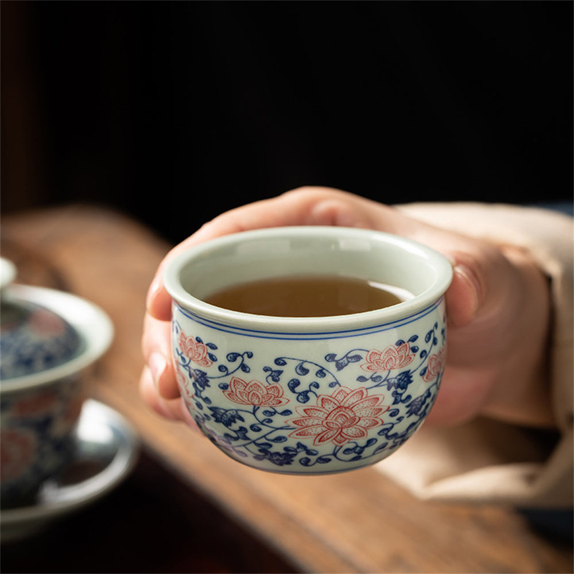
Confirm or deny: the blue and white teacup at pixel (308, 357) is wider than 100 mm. no
